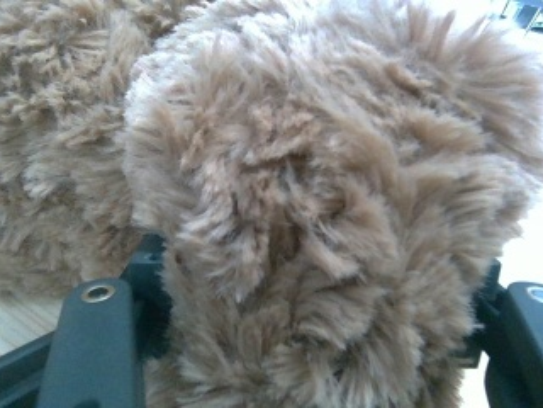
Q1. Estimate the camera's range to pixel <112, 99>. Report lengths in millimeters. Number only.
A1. 113

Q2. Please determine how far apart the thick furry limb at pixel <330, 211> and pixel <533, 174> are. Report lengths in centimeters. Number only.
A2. 4.3

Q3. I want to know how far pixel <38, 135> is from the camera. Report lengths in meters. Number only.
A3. 0.116

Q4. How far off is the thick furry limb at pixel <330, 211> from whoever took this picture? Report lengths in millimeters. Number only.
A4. 72

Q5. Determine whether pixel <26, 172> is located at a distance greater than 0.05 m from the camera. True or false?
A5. true

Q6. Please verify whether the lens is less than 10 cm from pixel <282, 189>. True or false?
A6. true

